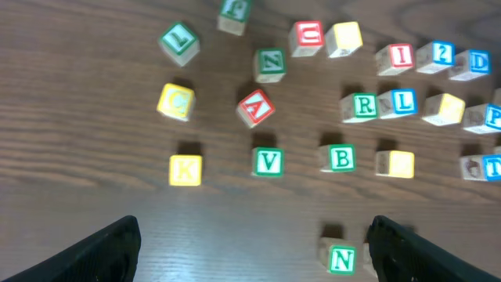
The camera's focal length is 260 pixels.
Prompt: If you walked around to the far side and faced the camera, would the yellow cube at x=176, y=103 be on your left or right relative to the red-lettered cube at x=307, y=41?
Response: right

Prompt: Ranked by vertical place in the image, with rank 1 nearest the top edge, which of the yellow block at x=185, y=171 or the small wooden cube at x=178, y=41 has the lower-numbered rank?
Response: the small wooden cube

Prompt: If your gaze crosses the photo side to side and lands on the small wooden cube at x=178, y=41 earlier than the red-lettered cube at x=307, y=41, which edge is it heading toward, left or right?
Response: right

